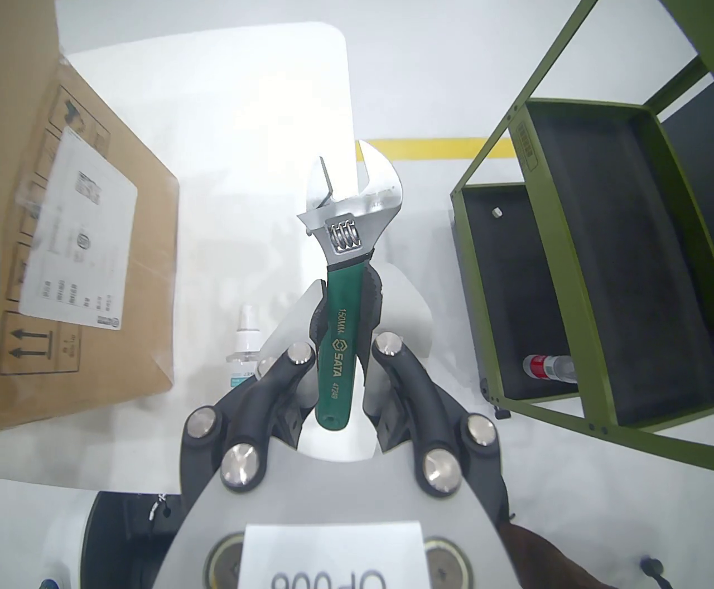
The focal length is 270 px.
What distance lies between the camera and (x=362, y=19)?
1266mm

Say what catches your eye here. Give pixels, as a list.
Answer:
- green-handled wrench (358, 200)

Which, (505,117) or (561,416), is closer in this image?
(561,416)

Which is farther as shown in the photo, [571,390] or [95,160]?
[571,390]

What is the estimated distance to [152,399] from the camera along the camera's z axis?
25.9cm

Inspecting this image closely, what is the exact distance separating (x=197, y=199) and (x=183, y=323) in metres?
0.144

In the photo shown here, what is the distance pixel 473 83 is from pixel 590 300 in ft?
3.938

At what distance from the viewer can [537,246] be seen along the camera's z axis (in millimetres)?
850

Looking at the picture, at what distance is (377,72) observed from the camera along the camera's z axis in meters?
1.176

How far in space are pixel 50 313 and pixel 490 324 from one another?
0.862 m

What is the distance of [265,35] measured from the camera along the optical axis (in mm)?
367

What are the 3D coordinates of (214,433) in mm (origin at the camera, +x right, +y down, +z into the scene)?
(-34, 38, 67)

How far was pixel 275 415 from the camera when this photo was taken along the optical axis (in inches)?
2.85

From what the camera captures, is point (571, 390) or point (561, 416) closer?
point (561, 416)

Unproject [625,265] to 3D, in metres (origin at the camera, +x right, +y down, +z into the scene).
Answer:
(0.560, -0.041, 0.500)

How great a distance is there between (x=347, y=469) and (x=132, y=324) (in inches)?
9.69

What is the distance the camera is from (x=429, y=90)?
116.0 centimetres

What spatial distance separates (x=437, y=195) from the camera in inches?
40.25
